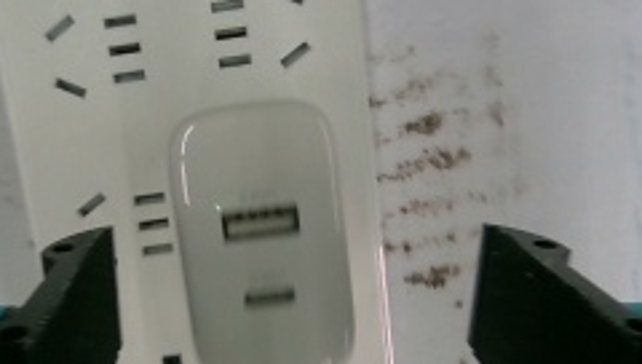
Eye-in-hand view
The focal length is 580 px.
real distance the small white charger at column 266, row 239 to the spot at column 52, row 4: 0.074 m
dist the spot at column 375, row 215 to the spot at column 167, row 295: 0.055 m
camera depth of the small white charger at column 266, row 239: 0.142 m
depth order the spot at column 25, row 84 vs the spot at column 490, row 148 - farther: The spot at column 490, row 148
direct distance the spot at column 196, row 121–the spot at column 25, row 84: 0.041 m
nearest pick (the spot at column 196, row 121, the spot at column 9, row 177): The spot at column 196, row 121
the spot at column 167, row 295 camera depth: 0.140 m
